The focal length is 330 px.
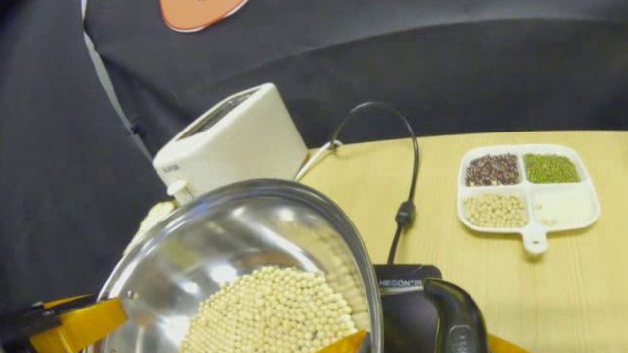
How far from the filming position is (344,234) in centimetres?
17.8

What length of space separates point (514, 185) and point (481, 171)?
5.5cm

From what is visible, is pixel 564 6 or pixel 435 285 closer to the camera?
pixel 435 285

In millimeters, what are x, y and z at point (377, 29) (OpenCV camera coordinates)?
(90, -299, 505)

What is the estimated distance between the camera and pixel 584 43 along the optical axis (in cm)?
35.1

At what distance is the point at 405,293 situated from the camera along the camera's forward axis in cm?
20.3

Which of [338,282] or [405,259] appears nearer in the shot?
[338,282]

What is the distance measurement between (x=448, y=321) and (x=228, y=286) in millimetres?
209

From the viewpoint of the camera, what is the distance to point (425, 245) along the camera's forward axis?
1.003ft

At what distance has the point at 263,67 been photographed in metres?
0.606

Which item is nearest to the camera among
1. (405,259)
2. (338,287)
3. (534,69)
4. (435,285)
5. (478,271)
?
(435,285)

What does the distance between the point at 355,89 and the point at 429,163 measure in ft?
0.826

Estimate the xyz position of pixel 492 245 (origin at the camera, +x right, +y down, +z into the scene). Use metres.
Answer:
(0.172, 0.076, 0.267)

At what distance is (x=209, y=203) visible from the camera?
0.889ft

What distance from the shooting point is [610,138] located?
0.308 m

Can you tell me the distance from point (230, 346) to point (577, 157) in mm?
432

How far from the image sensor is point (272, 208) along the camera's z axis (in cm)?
24.6

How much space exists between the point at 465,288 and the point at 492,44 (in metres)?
0.453

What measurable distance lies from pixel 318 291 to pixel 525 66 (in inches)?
20.41

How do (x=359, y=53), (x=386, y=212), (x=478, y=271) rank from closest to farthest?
(x=478, y=271) → (x=386, y=212) → (x=359, y=53)

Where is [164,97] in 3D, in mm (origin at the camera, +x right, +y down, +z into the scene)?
(-363, -213, 667)

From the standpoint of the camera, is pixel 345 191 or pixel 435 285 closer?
pixel 435 285

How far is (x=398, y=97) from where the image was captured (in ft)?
1.852
